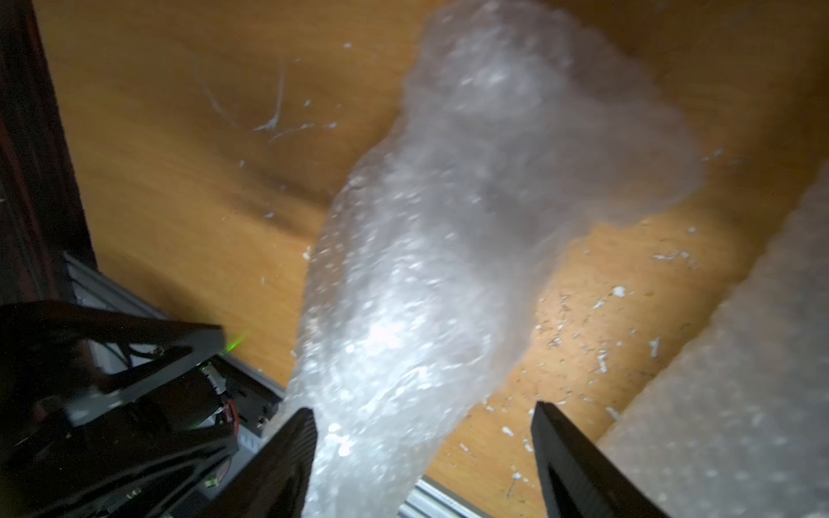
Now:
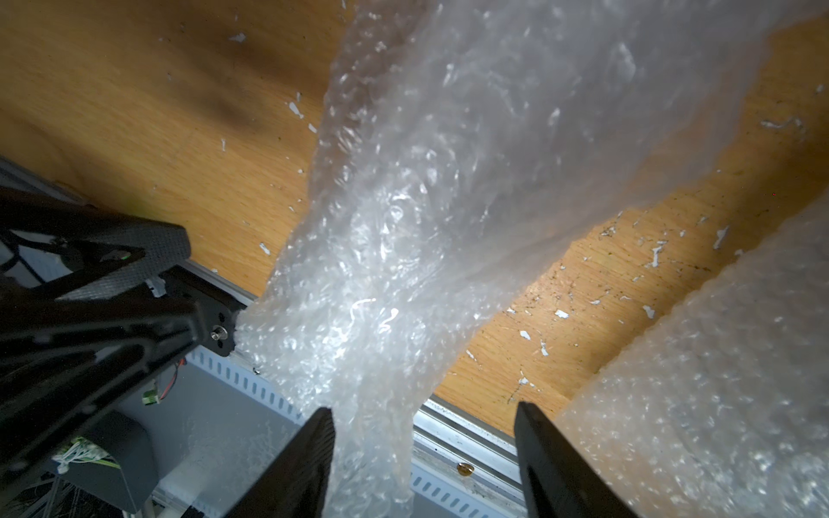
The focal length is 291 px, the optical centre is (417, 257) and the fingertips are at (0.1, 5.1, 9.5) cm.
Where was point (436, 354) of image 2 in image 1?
[402, 465]
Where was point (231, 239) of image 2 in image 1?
[270, 347]
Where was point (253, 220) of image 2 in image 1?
[284, 333]
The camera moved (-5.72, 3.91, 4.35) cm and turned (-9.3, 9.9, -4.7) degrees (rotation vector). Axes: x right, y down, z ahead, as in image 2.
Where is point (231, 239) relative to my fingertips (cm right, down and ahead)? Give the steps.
In image 1: (270, 347)
Lens distortion: small, but non-square pixels can throw off triangulation
Depth by eye: about 24.4 cm
Right of the camera = (x - centre x) * depth / focal length = (231 - 417) * 24.4 / 291 = -15.6 cm
Down from the camera = (y - centre y) * depth / focal length = (239 - 257) * 24.4 / 291 = -1.5 cm
Offset = (right, down, depth) - fingertips = (-15.6, -1.5, 24.4) - (0.1, 5.1, 9.5) = (-15.7, -6.6, 14.9) cm
Between the fingers? no
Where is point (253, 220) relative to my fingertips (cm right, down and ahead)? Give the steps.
In image 1: (284, 333)
Lens distortion: small, but non-square pixels can throw off triangulation
Depth by eye: about 23.0 cm
Right of the camera: about -13.0 cm
Down from the camera: about -2.7 cm
Offset = (right, down, depth) - fingertips = (-13.0, -2.7, 23.0) - (0.1, 5.1, 9.5) = (-13.1, -7.8, 13.5) cm
Between the fingers? no
